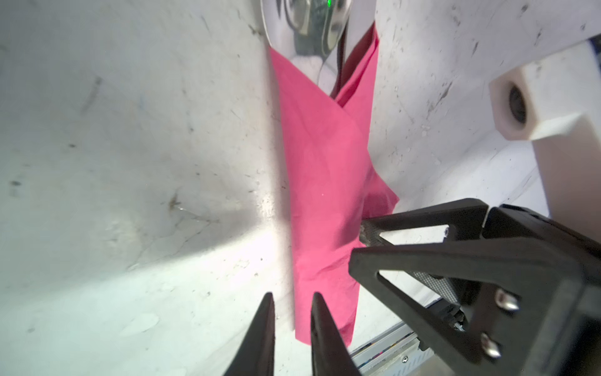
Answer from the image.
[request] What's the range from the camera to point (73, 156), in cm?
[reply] 7.9 cm.
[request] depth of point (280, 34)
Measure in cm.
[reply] 9.5 cm.
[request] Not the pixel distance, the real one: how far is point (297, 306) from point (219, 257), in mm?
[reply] 66 mm.
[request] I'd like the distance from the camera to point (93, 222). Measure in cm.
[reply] 8.7 cm.
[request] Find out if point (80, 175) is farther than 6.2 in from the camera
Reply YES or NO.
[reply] NO.
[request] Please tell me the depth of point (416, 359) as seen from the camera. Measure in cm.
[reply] 30.6 cm.
